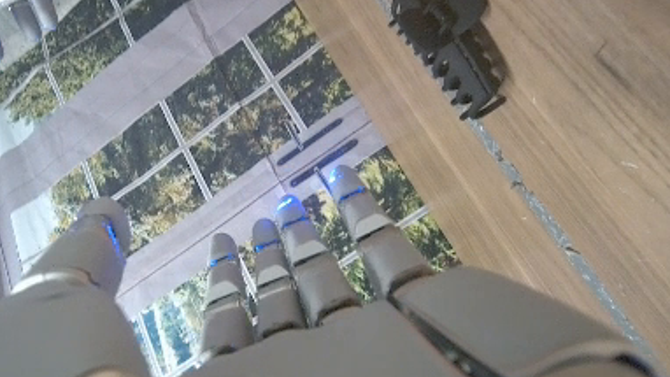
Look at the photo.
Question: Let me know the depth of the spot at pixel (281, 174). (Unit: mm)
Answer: 658 millimeters

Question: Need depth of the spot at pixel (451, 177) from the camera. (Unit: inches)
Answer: 18.6 inches

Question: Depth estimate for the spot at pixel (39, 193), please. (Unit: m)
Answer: 0.714 meters

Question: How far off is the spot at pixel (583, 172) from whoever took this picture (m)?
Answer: 0.273 meters

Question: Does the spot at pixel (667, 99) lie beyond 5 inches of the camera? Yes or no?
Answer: yes

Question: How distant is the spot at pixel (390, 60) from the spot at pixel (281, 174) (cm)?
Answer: 26.1 centimeters

